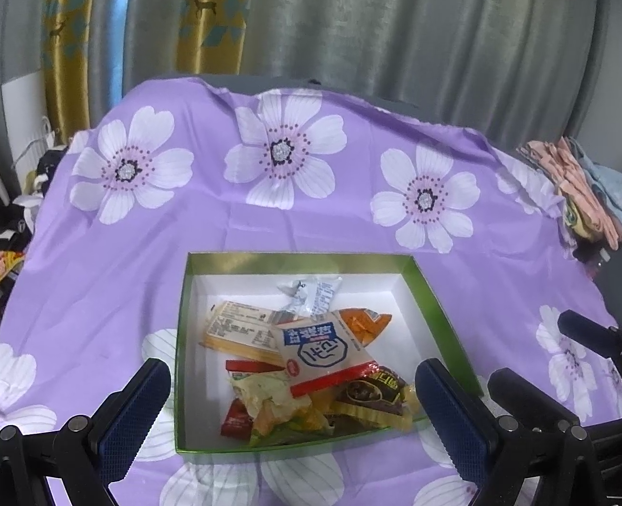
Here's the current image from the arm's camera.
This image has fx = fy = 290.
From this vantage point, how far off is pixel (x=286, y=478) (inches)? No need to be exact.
8 inches

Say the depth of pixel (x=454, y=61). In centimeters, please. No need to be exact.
78 centimeters

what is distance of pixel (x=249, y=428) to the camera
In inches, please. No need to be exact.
8 inches

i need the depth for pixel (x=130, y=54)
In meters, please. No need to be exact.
0.62 meters

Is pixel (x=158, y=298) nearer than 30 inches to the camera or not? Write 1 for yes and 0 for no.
1

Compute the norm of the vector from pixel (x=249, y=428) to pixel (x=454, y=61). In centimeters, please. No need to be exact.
114 centimeters

